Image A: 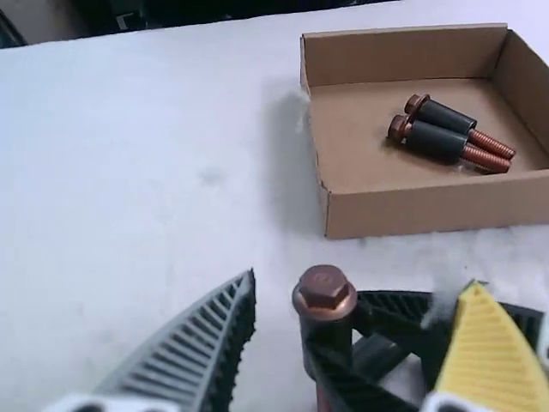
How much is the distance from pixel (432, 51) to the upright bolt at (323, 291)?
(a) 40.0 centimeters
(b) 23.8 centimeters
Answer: (b)
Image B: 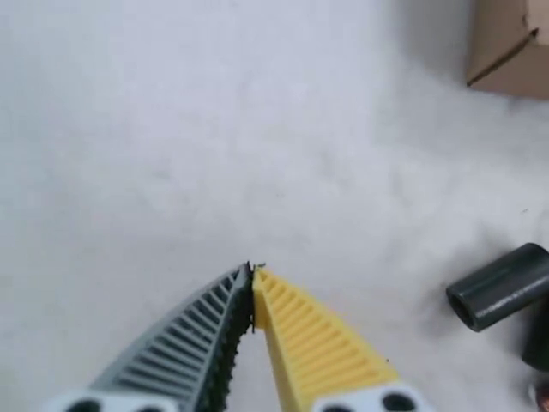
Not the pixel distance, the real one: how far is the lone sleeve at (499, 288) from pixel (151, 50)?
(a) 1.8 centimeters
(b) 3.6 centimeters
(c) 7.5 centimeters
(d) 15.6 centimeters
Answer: (d)
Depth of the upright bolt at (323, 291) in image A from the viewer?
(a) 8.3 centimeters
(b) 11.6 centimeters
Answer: (b)
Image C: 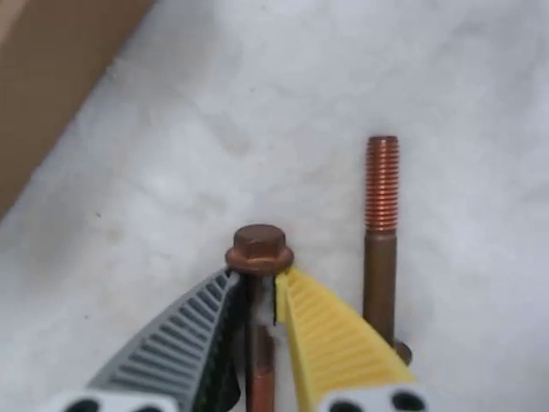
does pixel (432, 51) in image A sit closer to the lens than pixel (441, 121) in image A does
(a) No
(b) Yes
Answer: (a)
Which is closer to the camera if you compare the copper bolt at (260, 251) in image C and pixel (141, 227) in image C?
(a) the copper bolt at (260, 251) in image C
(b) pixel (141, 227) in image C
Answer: (a)
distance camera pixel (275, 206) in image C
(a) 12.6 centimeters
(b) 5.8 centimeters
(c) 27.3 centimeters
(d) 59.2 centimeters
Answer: (a)
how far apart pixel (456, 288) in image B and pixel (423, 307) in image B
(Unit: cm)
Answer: 1.4 centimeters
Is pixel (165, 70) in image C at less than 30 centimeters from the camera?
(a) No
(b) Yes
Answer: (b)
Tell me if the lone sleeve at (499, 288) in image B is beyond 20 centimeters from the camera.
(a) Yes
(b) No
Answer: (b)
